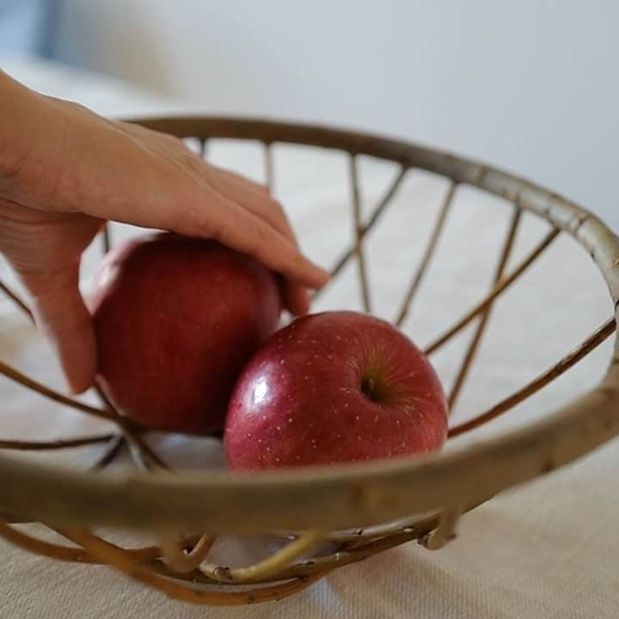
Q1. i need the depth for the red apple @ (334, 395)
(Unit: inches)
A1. Somewhere near 21.9 inches.

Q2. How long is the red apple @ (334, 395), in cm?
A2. 8.1 centimetres end to end.

